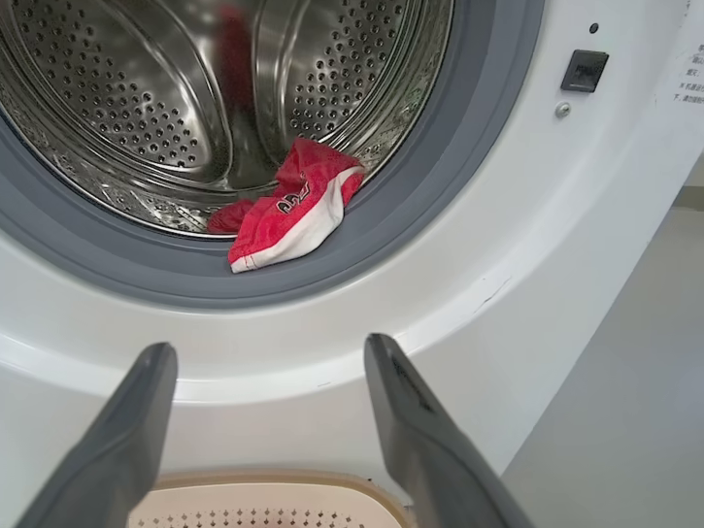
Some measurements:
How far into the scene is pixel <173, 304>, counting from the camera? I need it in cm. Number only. 29.2
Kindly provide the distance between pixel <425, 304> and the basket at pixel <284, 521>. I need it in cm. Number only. 22.8
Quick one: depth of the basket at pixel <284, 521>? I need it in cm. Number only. 40.1
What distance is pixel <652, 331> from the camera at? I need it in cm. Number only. 83.4
